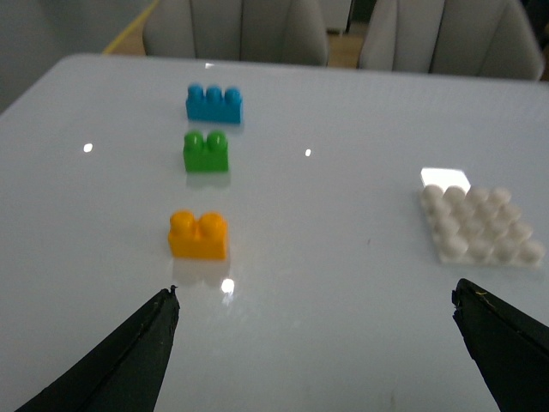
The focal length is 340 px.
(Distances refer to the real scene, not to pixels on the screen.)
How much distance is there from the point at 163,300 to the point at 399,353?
319mm

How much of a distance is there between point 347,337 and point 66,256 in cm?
33.6

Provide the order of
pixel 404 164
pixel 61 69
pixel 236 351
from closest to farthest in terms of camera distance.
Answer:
pixel 236 351
pixel 404 164
pixel 61 69

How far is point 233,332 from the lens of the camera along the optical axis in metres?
0.348

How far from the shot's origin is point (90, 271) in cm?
39.0

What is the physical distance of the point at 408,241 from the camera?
17.52 inches

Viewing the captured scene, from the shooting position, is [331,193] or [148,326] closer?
[148,326]

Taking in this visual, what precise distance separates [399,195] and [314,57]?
53.1cm

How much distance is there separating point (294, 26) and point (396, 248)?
0.693m

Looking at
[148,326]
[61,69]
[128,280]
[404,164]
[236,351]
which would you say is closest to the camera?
[148,326]

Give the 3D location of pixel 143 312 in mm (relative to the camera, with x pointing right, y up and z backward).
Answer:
(-33, -25, -85)

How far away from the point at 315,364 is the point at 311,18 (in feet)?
2.726

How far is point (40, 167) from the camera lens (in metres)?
0.513

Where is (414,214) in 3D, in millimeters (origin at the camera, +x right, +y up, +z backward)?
(198, -5, -481)

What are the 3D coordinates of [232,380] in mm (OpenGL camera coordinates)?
(-39, -157, -316)

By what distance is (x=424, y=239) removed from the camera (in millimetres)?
450

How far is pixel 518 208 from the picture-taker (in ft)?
1.516

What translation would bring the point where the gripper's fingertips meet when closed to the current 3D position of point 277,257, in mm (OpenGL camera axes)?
(-5, -35, -316)

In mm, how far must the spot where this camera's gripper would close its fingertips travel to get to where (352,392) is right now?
266

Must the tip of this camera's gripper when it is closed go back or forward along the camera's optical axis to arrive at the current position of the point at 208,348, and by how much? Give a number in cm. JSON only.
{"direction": "forward", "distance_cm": 23.4}

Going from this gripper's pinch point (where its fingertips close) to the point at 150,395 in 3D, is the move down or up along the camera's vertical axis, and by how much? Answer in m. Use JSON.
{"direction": "down", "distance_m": 0.023}

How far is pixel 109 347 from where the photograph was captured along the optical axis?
73 mm

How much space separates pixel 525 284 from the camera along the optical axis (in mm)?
407

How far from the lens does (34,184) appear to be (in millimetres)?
487

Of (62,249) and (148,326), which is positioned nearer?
(148,326)

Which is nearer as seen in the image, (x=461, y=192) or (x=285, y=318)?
(x=285, y=318)

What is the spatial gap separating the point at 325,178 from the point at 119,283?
0.318 meters
